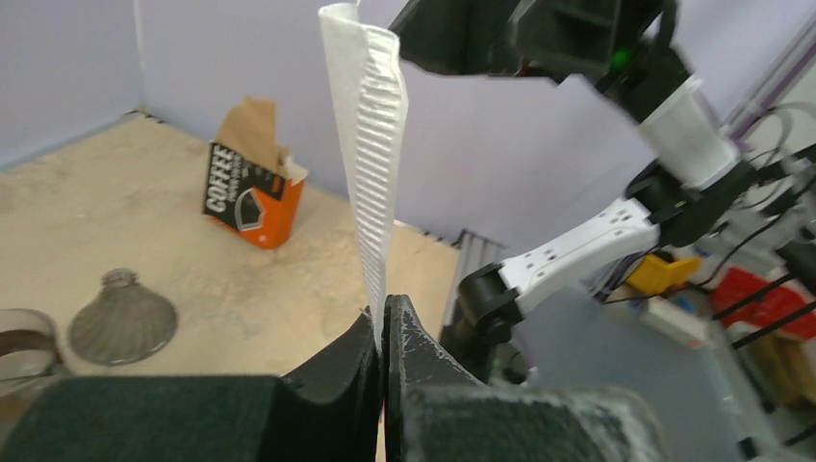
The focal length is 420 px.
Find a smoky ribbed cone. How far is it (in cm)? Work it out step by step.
Position in the image: (123, 327)
Edge pixels: (91, 303), (159, 350)
Size in pixels = sqrt((159 - 91)^2 + (350 - 303)^2) = 83 px
Physical size: about 8.9 cm
Distance = focal length * physical size / size in pixels = 420 * 8.9 / 83 = 45.0 cm
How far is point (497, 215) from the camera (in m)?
0.829
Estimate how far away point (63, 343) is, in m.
0.459
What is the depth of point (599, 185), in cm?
74.7
